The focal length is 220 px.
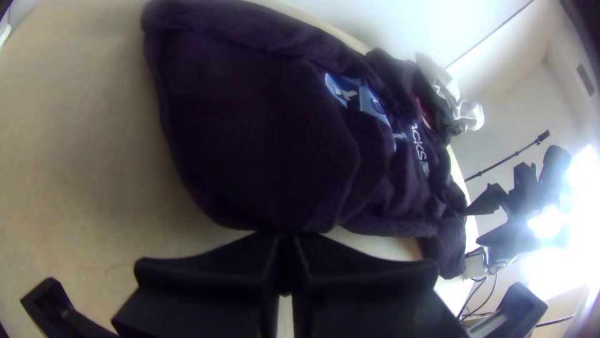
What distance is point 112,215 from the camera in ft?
0.361

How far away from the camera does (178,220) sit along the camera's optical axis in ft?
0.443

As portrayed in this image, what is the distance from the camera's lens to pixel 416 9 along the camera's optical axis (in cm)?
50.1

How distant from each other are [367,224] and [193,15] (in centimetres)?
31.0

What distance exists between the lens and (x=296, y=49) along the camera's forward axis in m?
0.267

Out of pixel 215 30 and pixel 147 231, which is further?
pixel 215 30

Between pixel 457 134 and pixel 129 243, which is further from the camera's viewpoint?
pixel 457 134

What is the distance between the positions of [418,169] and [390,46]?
64.0cm

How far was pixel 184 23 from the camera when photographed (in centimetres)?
18.4

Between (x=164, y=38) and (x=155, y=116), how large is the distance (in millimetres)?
103

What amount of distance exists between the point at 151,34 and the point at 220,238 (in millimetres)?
230

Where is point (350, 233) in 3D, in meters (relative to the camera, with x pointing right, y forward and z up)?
(0.067, 0.207, -0.062)

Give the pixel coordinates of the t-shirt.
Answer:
[250, 138]

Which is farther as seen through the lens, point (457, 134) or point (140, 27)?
point (457, 134)

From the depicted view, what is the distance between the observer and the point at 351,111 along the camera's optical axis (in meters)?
0.285

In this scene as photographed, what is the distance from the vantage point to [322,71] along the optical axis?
0.300 meters

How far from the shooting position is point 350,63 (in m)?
0.316

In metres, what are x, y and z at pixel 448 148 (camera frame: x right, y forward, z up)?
(0.571, 0.592, 0.085)
